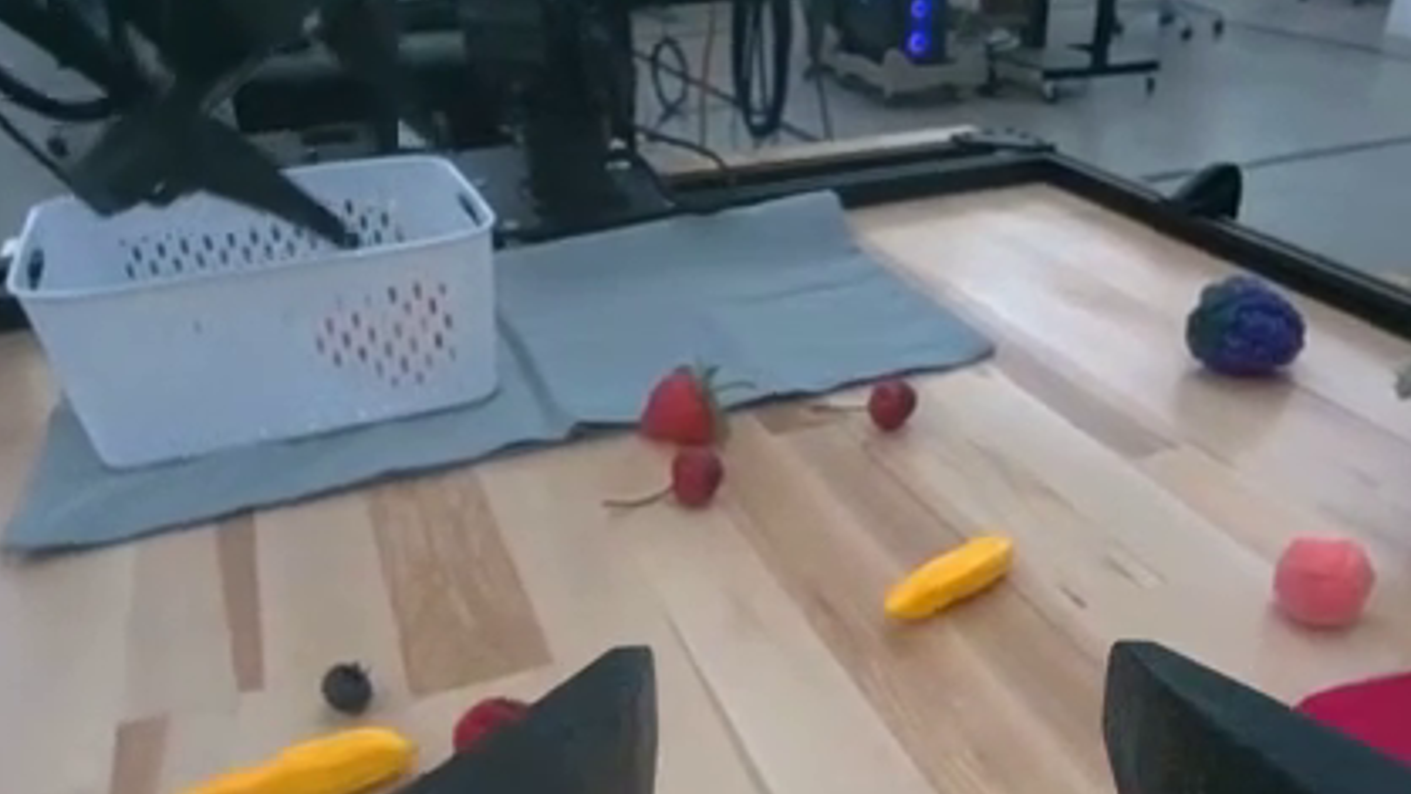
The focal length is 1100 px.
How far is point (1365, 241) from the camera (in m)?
3.180
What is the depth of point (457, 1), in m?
0.635
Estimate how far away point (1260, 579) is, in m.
0.406
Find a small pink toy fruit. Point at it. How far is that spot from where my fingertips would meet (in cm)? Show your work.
Where the fingertips would meet: at (887, 683), depth ≈ 10.9 cm
Small pink toy fruit: at (1328, 576), depth ≈ 37.4 cm
Ahead = object depth − fingertip depth = 37.4 − 10.9 = 26.5 cm
Right of the fingertips ≈ 17.8 cm
Down from the fingertips ≈ 0.9 cm
Total distance = √(ahead² + right² + down²) = √(26.5² + 17.8² + 0.9²) = 31.9 cm
